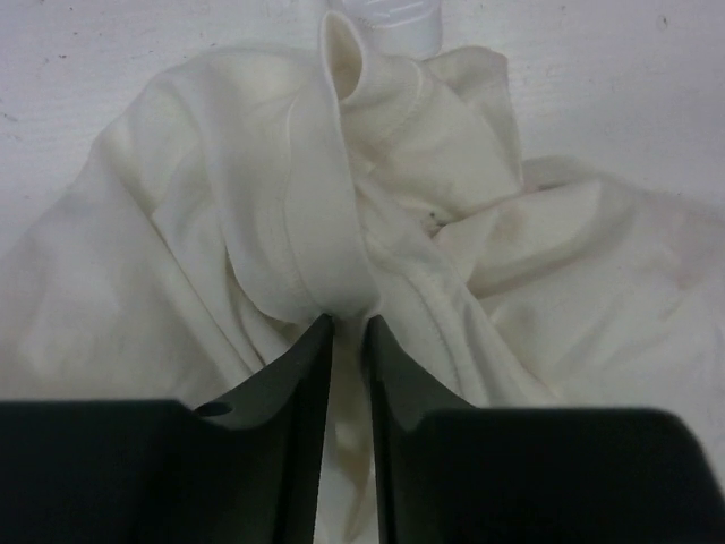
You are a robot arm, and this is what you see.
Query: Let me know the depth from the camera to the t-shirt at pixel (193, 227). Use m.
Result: 0.136 meters
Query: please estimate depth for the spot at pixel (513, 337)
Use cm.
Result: 14.4 centimeters
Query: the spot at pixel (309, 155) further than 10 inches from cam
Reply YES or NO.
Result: NO
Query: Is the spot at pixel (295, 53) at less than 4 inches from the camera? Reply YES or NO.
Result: NO
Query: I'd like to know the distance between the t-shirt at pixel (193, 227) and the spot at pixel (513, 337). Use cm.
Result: 10.8 centimeters
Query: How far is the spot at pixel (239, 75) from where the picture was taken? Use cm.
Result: 14.1 centimeters
